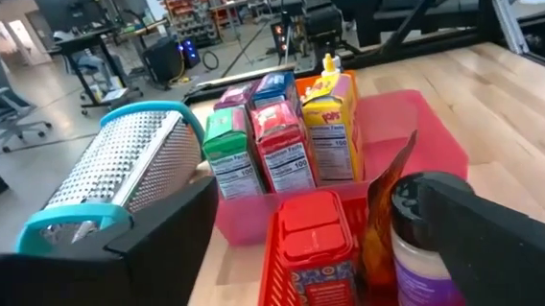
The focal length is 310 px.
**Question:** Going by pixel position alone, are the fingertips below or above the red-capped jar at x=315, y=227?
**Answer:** The fingertips appear above the red-capped jar at x=315, y=227 in the photo.

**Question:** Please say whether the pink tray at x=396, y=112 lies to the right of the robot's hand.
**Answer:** yes

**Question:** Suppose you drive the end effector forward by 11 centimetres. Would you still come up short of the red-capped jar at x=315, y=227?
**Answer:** no

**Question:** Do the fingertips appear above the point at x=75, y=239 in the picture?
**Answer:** Yes.

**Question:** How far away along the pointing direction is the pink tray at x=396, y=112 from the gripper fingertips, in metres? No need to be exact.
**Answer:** Close to 0.30 metres.

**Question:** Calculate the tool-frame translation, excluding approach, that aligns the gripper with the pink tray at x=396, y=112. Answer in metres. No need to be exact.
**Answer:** Move 0.13 metres to the right and 0.06 metres down.

